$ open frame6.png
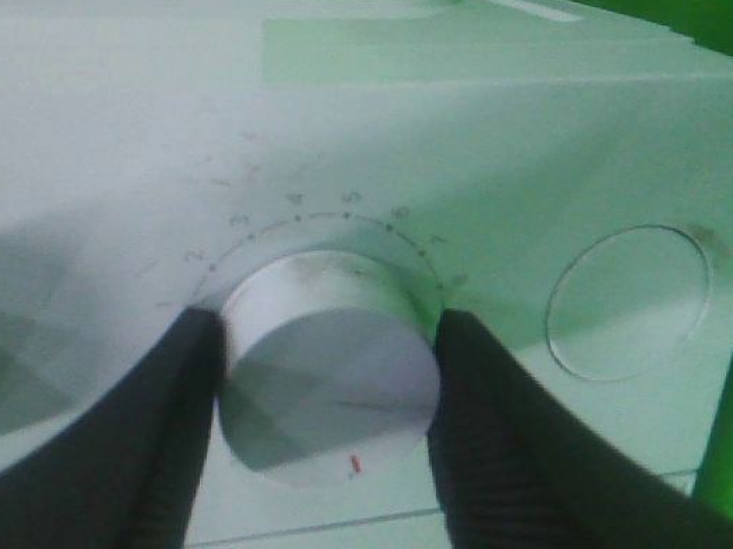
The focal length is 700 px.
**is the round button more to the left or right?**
right

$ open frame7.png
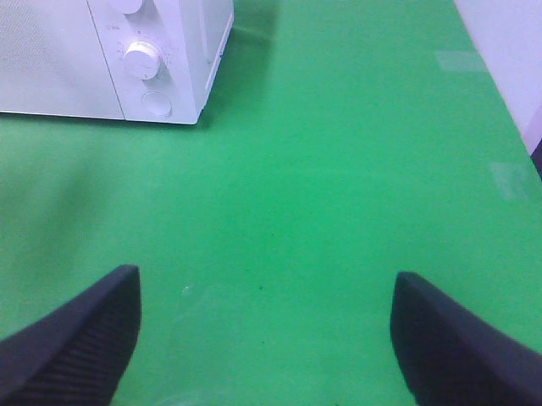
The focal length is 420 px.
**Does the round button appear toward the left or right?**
left

